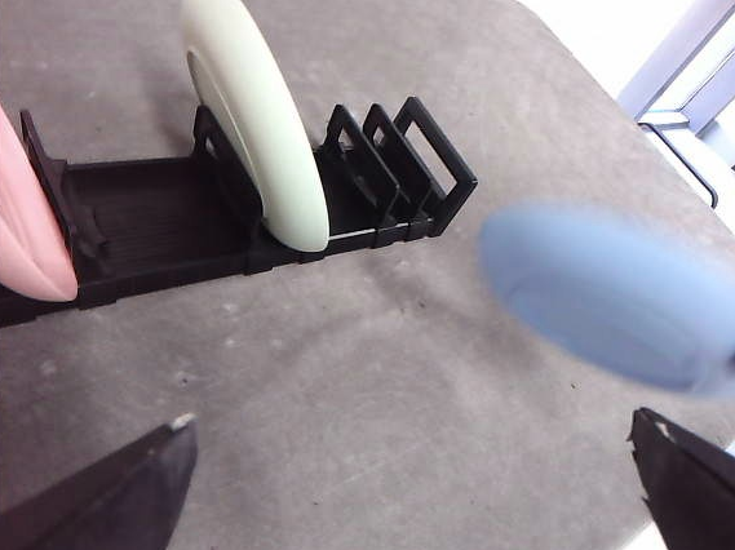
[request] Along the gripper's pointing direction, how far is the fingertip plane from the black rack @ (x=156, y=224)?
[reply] 340 mm
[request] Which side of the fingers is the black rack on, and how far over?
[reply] left 201 mm
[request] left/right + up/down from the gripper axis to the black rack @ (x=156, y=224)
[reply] left 201 mm, down 42 mm
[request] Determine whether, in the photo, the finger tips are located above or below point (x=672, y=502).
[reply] above
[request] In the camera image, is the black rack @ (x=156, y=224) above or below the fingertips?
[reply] above
